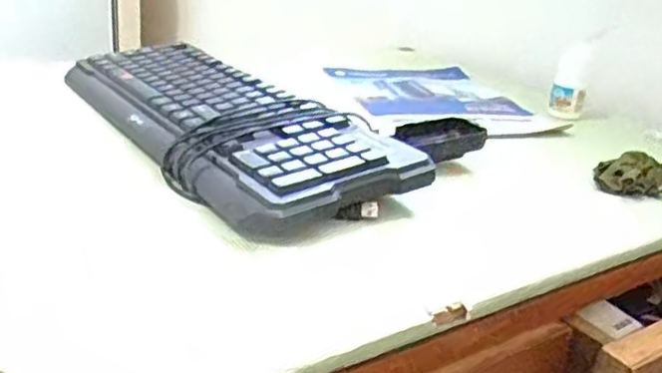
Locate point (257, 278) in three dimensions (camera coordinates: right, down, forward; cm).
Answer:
(-7.8, 9.8, 70.1)

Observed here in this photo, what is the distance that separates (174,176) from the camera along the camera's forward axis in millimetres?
498

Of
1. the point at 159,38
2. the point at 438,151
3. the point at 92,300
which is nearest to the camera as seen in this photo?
the point at 438,151

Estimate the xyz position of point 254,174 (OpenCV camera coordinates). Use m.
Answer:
(-0.053, -0.009, 0.460)

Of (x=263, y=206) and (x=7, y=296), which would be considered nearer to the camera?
(x=263, y=206)

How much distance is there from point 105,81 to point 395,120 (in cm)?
30.2

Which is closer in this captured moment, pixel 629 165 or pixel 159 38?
pixel 629 165

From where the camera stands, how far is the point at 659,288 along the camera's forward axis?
0.62 m

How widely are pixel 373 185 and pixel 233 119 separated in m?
0.15

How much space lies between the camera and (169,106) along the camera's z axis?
59.2 cm

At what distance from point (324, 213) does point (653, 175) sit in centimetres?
31.6

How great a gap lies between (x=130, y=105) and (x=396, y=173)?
0.28m

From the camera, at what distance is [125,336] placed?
2.226ft

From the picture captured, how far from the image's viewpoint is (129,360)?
67.2 cm

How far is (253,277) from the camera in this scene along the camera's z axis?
70.2 centimetres

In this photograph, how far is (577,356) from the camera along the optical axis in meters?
0.49

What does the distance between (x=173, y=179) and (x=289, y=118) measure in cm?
11.4

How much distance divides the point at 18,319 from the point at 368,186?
15.98 inches

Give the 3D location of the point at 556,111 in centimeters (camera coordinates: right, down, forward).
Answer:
(26.8, -8.9, 78.1)

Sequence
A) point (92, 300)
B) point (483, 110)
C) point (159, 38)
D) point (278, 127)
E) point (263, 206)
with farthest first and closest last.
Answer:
point (159, 38) > point (483, 110) > point (92, 300) > point (278, 127) > point (263, 206)

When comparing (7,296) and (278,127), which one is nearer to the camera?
(278,127)

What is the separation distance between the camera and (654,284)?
2.027 feet

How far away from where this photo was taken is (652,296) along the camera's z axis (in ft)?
2.02
